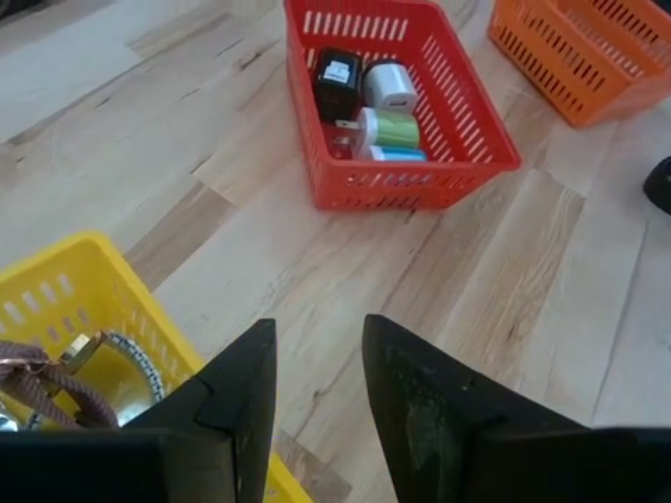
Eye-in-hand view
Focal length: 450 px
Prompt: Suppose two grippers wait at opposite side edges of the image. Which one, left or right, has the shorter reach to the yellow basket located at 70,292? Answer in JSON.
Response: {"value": "left"}

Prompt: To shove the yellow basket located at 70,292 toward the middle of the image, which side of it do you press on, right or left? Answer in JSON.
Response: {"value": "left"}

